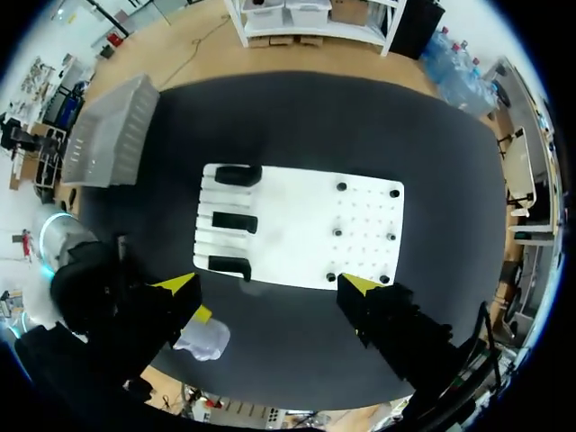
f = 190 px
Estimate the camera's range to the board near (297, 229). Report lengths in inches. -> 9.7
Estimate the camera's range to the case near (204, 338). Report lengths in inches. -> 4.0
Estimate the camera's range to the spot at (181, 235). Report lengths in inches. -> 10.8
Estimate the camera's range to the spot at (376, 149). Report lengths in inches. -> 9.5
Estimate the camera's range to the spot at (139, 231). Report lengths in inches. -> 11.4
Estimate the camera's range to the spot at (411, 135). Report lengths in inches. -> 9.2
